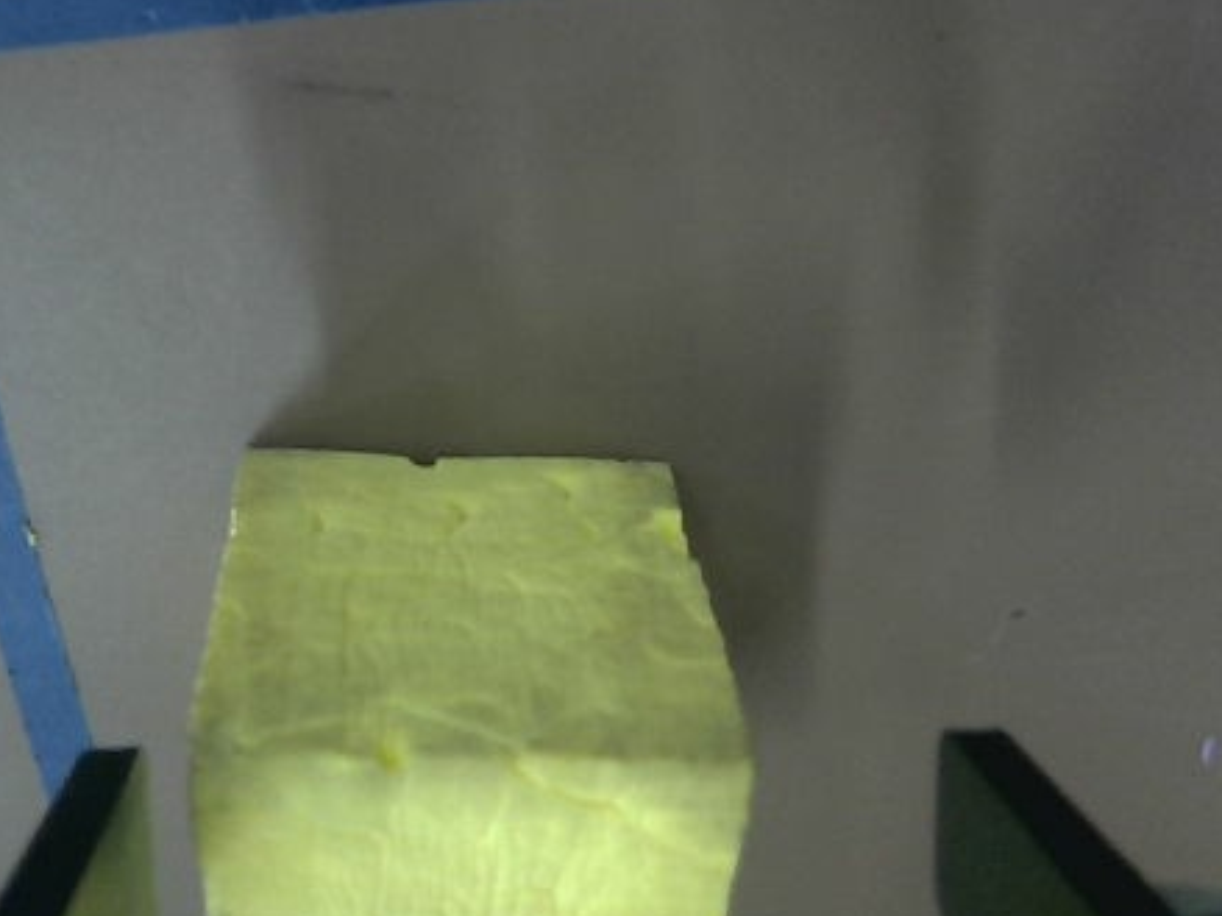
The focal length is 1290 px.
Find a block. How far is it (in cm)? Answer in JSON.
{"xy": [471, 733], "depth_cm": 13.7}
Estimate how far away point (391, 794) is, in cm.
13.4
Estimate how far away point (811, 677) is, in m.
0.205
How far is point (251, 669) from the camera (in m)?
0.143
